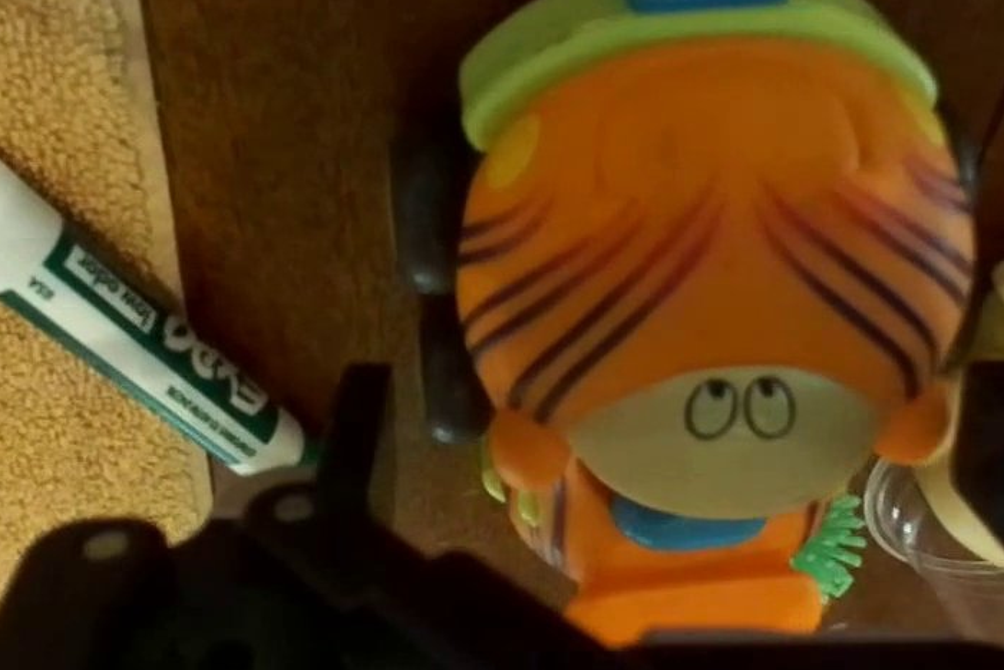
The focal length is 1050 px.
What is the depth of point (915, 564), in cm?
28.3
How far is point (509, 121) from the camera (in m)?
0.15
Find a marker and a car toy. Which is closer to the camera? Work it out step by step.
Marker: pixel (132, 342), depth ≈ 19.2 cm
Car toy: pixel (722, 108), depth ≈ 13.7 cm
Comparison: 13.7 < 19.2
Answer: car toy
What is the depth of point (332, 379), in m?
0.22
